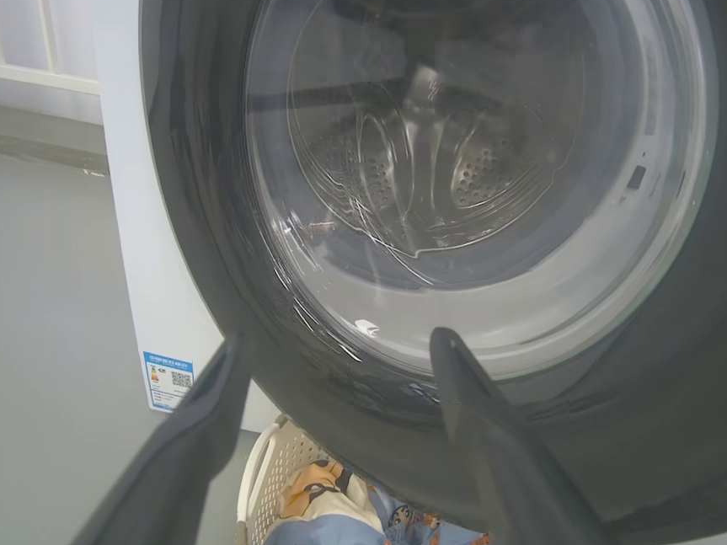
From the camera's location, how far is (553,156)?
38.3 cm

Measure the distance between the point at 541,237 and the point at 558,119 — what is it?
0.359 ft

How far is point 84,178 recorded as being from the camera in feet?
4.04

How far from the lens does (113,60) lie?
0.35 metres

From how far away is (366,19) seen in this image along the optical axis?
348mm

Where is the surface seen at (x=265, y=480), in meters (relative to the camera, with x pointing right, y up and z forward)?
(-0.106, -0.228, 0.435)

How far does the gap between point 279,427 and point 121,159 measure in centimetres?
32.3

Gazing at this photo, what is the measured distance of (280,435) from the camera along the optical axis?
46.6 centimetres

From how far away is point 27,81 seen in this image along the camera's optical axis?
1228 millimetres

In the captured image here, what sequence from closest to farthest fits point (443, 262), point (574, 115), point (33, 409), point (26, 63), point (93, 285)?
1. point (574, 115)
2. point (443, 262)
3. point (33, 409)
4. point (93, 285)
5. point (26, 63)

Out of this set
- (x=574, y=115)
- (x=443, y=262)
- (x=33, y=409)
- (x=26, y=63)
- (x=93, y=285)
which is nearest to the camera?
(x=574, y=115)

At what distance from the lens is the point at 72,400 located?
1.937 ft

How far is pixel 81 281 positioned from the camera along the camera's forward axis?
829 mm

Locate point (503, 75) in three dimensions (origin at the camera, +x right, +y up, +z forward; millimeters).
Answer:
(120, 168, 364)

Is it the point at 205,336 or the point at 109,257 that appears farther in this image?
the point at 109,257

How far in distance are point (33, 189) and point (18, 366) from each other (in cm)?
72.6

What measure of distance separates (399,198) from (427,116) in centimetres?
8.2

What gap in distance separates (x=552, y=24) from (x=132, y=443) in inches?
26.50

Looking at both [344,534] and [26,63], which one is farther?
[26,63]

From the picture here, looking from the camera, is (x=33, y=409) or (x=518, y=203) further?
(x=33, y=409)

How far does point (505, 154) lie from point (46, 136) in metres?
1.44

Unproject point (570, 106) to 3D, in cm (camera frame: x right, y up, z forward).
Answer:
(17.5, 13.9, 35.8)

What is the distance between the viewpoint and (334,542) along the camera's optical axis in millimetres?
392
